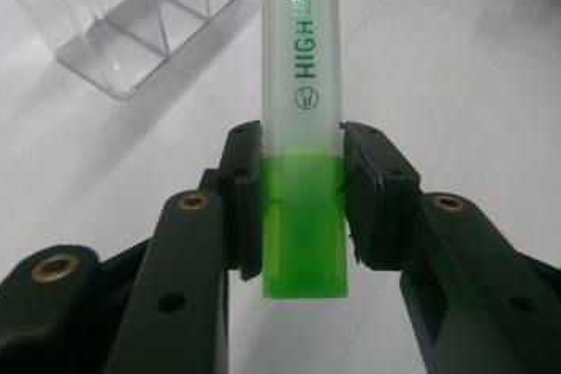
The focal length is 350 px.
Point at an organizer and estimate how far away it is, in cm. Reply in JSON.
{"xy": [133, 41], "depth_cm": 18.9}
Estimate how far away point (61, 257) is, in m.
0.06
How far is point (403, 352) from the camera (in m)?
0.17
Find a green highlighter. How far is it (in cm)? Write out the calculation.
Position in the image: (303, 113)
Edge pixels: (261, 147), (342, 144)
Apparent size = √((342 - 261)² + (147 - 144)²) = 81 px
Physical size ≈ 2.2 cm
Depth = focal length · physical size / apparent size = 350 · 2.2 / 81 = 9.5 cm
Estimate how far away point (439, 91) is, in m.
0.24
